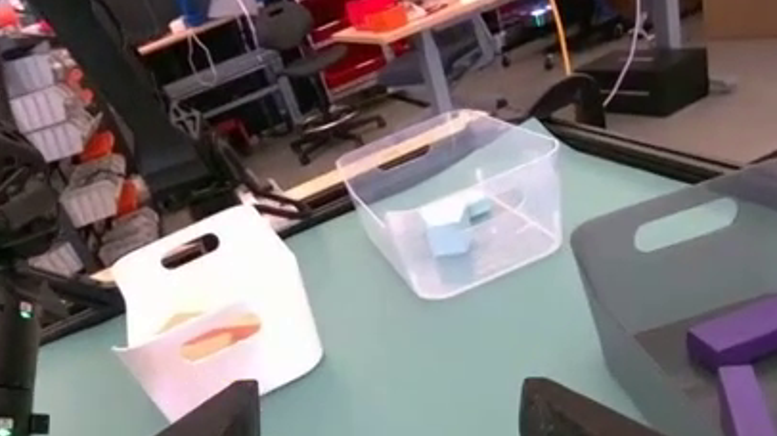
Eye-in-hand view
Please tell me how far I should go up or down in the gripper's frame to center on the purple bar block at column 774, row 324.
Down by 65 mm
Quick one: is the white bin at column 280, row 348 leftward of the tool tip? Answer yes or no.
Yes
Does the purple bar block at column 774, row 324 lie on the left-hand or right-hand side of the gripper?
right
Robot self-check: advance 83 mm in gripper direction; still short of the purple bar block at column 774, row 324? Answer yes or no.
Yes
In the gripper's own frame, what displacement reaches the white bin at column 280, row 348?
Left by 44 mm, down by 127 mm, forward by 291 mm
